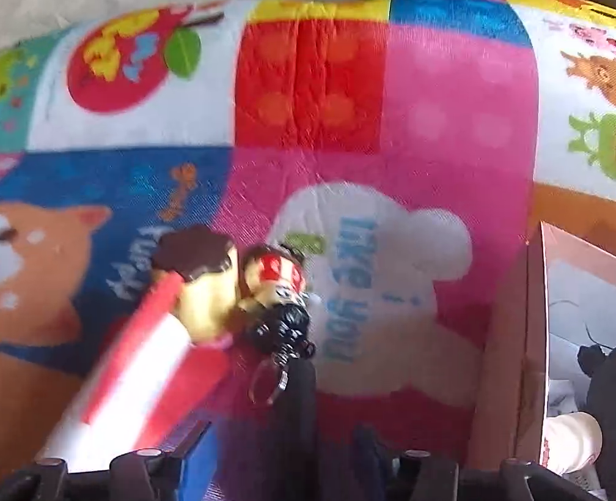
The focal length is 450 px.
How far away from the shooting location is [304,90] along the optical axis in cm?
29.2

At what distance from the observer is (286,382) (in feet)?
0.611

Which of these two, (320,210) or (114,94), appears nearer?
(320,210)

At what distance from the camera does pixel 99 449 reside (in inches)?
5.56

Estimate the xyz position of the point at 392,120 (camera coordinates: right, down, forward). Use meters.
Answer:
(0.054, -0.084, 0.282)

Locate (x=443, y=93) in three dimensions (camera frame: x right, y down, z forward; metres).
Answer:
(0.086, -0.102, 0.272)

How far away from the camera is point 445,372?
219 millimetres

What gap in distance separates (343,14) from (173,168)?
0.537 feet

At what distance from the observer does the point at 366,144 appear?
29.0 cm

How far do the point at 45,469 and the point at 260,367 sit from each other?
13.8 cm

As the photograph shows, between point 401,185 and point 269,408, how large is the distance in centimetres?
16.6

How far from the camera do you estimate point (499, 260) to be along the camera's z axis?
0.899 ft

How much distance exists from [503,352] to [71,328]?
21.4 centimetres

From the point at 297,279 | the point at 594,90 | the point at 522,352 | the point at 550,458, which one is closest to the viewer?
the point at 550,458

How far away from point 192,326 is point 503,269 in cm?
19.3

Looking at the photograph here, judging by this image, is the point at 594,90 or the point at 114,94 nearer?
the point at 594,90

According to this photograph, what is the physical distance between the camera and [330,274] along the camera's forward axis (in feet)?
0.871

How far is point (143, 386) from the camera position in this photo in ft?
0.534

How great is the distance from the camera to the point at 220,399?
0.630 feet

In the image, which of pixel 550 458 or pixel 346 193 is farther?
pixel 346 193

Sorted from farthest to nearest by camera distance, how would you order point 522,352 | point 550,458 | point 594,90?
point 594,90, point 522,352, point 550,458

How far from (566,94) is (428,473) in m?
0.275

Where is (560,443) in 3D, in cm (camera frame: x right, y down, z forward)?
(10.6, 7.4, 15.5)
